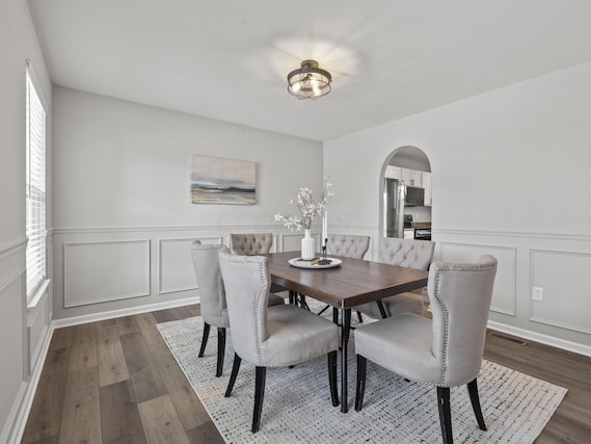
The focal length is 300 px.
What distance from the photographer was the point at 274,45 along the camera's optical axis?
2.27 m

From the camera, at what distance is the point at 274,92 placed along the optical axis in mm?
3149

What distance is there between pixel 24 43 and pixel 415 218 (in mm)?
6406

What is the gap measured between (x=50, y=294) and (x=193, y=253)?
6.19ft

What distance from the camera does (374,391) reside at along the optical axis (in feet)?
6.55

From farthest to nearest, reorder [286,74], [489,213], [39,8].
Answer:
[489,213], [286,74], [39,8]

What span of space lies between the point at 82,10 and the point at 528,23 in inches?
117

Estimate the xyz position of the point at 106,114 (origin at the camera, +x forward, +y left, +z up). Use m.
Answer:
(3.22, 2.12, 1.20)

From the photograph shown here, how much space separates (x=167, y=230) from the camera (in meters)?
3.66

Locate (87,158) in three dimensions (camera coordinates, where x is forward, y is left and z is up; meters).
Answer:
(3.12, 2.26, 0.69)

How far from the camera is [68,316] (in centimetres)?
303

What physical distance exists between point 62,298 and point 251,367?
7.36ft

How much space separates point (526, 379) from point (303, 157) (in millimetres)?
3945

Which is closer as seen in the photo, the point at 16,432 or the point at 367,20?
the point at 16,432

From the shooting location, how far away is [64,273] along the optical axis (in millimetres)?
3020

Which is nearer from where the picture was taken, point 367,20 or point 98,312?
point 367,20

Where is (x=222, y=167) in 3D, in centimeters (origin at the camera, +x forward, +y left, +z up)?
(408, 102, 75)

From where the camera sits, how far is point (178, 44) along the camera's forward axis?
2250 mm

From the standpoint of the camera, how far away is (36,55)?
6.96 ft

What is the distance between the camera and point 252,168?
4.39 metres

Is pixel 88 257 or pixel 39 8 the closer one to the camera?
pixel 39 8

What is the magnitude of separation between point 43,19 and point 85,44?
0.98 ft

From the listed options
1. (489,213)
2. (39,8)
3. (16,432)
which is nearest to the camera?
(16,432)
